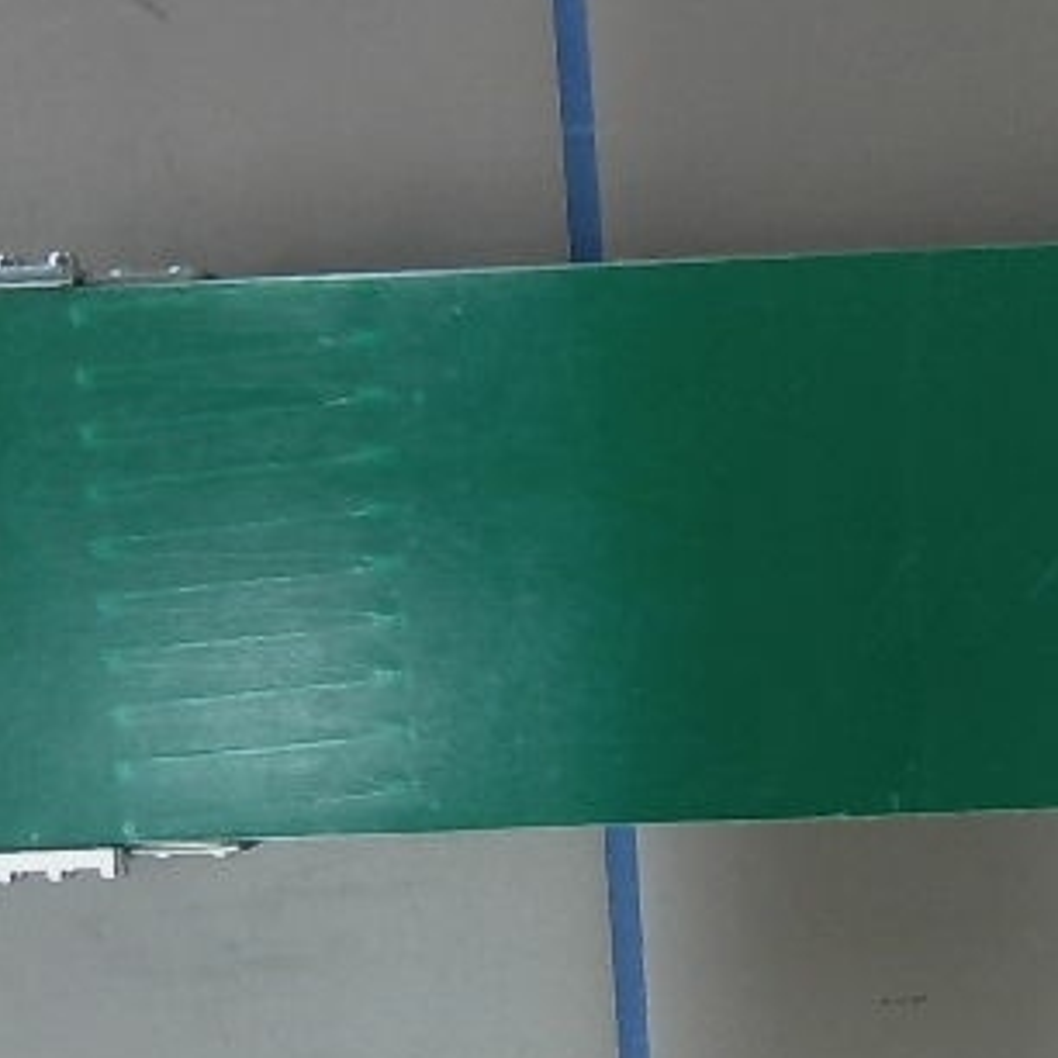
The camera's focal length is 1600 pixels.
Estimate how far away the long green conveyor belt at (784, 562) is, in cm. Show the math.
Real size ≈ 14.6 cm
Opposite edges: (772, 261), (794, 813)
Apparent size = sqrt((794 - 772)^2 + (813 - 261)^2) = 552 px
Depth = focal length * real size / apparent size = 1600 * 14.6 / 552 = 42.3 cm
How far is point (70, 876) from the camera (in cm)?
50.9
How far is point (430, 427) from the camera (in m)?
0.421
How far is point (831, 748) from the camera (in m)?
0.431
